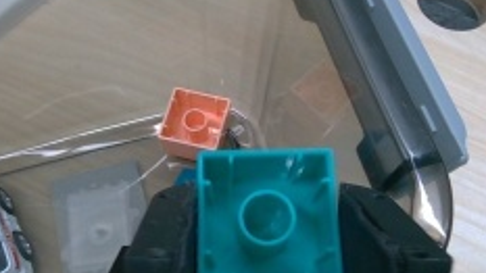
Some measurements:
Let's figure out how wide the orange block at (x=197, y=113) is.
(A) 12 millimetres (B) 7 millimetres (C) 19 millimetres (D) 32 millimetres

D

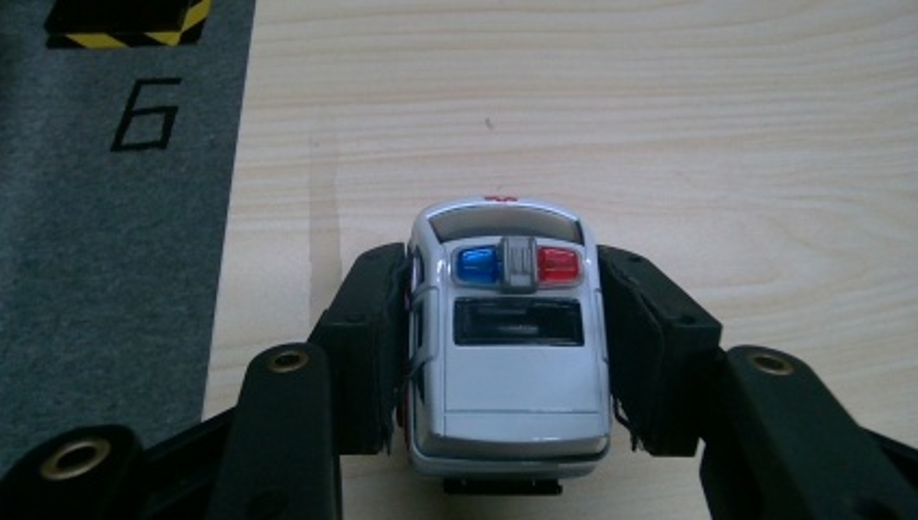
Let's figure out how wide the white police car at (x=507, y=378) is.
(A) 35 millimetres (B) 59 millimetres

A

